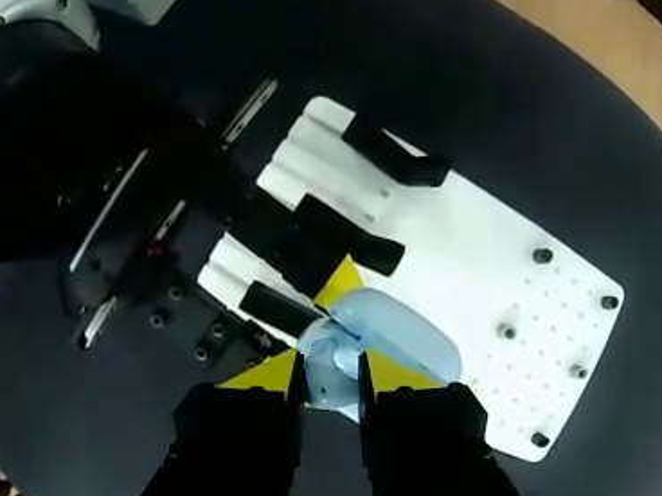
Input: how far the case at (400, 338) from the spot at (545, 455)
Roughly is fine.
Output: 0.25 m
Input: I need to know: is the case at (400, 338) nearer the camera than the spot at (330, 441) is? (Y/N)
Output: Y
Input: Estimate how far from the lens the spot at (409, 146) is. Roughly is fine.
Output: 0.25 m
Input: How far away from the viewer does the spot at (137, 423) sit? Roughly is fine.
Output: 0.24 m
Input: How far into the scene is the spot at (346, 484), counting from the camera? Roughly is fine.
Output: 0.24 m
